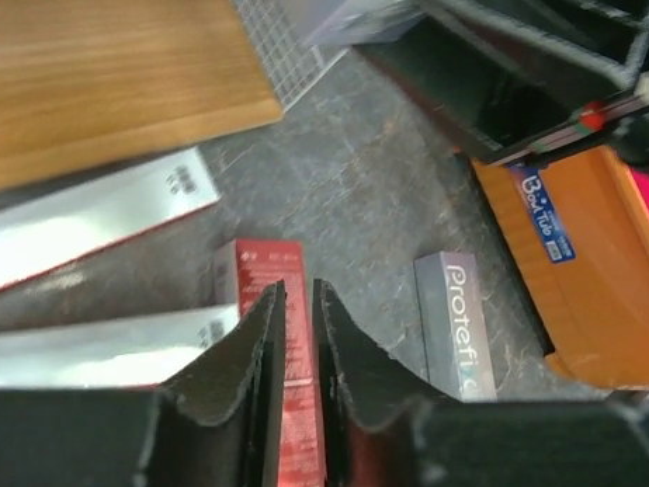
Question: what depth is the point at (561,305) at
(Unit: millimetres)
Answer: 546mm

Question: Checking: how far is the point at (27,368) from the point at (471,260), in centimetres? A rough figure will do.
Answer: 38cm

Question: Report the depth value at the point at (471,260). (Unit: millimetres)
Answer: 516mm

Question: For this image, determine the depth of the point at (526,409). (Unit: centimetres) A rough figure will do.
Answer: 3cm

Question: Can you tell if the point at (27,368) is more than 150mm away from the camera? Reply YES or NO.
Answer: YES

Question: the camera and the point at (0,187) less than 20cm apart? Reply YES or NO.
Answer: NO

